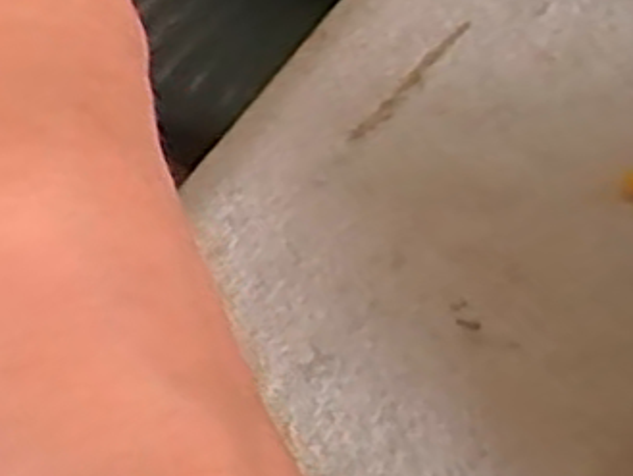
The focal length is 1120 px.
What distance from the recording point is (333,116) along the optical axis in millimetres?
216

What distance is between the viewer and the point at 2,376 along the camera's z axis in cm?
9.4

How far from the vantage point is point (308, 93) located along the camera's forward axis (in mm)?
221

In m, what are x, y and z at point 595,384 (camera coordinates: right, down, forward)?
(0.045, 0.024, 0.181)

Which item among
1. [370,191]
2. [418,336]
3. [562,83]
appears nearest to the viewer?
[418,336]

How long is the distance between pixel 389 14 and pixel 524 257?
2.68 inches

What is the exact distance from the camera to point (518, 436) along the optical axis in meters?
0.174

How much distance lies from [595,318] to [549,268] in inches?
0.47

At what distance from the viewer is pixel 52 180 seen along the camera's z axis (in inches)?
4.22

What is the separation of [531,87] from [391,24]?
0.033m

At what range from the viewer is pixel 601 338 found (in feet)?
0.611

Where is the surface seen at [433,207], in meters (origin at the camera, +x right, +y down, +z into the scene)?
(0.021, -0.006, 0.203)

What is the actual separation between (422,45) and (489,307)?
68mm

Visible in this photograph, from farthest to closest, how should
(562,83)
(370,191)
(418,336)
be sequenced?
(562,83), (370,191), (418,336)

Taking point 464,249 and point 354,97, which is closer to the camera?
point 464,249

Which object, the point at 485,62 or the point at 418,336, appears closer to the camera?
the point at 418,336

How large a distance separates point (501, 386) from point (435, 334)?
1.4 centimetres

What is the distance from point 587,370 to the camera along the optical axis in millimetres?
183

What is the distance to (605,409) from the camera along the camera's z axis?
17.8 cm

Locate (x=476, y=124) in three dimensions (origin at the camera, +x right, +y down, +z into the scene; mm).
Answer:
(31, -22, 219)

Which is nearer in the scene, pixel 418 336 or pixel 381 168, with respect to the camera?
pixel 418 336

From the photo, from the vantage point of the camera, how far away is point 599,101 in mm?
224

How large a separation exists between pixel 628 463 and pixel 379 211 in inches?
2.42
